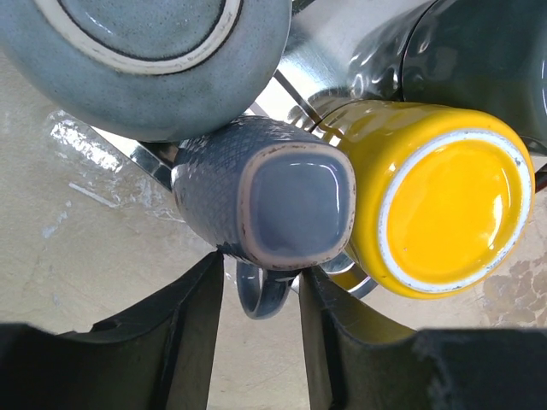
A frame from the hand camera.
How far back from the lens is the yellow mug @ 444,213? No need to be exact. ~132 mm
Tell me how far into the scene the grey-blue mug @ 282,201 sits, measured from the camera. No need to be exact. ~102 mm
What distance is there between the grey-blue mug @ 282,201 and the yellow mug @ 444,213? No need to be exact. ~72 mm
